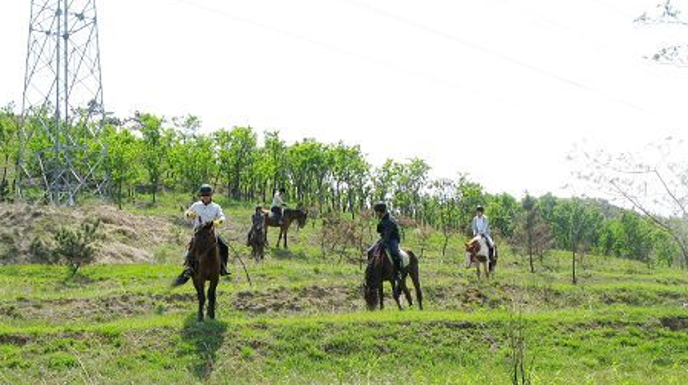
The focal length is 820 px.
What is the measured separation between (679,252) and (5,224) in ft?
133

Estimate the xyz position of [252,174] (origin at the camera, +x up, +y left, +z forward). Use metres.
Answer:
(1.40, 7.07, 63.05)

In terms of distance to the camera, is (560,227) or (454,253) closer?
(454,253)

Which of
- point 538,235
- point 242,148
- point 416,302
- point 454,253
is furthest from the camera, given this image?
point 242,148

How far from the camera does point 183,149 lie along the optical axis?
58.4 meters

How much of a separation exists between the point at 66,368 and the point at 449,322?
760cm

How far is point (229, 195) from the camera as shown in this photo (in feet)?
211

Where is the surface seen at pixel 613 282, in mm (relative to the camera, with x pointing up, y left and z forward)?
(-3387, -10057, 31093)

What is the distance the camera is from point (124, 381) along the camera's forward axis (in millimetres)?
13231

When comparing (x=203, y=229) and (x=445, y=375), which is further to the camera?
(x=203, y=229)

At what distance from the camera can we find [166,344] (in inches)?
606

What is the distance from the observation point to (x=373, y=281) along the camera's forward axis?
18.9 metres

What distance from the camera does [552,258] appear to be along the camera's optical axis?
47.9 metres

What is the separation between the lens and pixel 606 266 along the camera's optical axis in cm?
4630

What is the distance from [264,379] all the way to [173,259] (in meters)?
20.7

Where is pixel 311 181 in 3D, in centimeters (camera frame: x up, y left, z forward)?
(82, 251, 6370)

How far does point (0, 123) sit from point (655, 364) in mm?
46636

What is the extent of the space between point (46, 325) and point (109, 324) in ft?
4.91

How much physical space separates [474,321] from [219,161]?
46.2m

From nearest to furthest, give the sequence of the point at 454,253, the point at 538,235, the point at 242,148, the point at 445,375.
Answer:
the point at 445,375 < the point at 538,235 < the point at 454,253 < the point at 242,148

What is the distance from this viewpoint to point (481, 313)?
1833cm

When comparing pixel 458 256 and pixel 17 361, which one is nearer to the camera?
pixel 17 361

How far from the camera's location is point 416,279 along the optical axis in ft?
65.9
